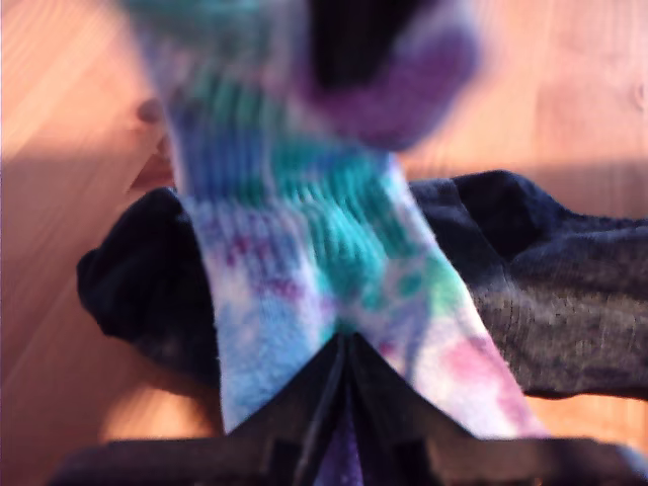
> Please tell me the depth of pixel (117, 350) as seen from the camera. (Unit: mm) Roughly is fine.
143
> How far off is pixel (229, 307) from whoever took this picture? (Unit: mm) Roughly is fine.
129
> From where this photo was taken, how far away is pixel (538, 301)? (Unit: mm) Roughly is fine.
147
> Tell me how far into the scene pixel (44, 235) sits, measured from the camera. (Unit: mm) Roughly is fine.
160
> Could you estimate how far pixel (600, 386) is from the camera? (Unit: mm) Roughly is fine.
143
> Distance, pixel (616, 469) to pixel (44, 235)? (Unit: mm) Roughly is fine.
173
